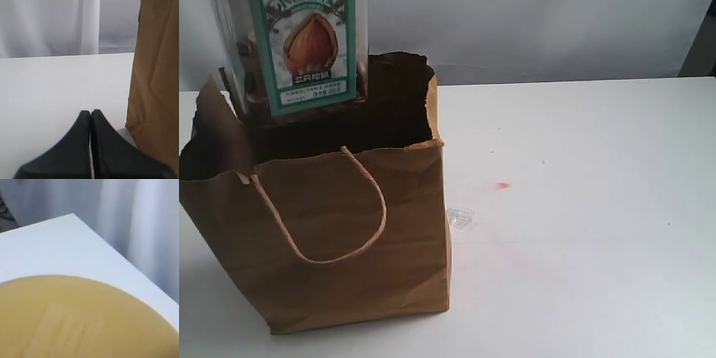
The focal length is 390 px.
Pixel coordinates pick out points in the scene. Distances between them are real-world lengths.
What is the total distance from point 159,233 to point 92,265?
178 mm

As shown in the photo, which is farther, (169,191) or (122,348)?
(169,191)

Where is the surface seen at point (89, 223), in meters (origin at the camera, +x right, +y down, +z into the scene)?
(0.001, -0.137, 1.208)

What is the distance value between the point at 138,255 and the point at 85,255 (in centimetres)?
14.7

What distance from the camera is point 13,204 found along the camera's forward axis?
174.9 centimetres

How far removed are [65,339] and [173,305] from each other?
2.329 feet

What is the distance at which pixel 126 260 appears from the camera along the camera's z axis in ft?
3.030

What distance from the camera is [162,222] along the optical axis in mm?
918

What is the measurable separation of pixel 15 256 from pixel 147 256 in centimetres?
32.8

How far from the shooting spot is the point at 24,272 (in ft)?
2.840

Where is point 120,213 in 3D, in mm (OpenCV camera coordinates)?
(82, -146, 1056)

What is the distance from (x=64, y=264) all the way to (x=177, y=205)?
27.4 cm

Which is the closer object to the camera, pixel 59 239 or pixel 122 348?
pixel 122 348

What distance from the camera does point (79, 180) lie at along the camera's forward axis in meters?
1.186

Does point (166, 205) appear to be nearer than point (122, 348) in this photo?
No

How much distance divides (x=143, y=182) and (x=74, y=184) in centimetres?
37.8

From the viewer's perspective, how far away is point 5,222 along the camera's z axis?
241.6 centimetres

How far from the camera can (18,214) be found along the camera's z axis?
5.682ft

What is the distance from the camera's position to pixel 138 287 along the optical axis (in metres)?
0.847

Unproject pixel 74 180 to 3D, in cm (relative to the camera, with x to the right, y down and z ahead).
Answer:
(-4.6, -27.0, 120.8)

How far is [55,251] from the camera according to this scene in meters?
0.939
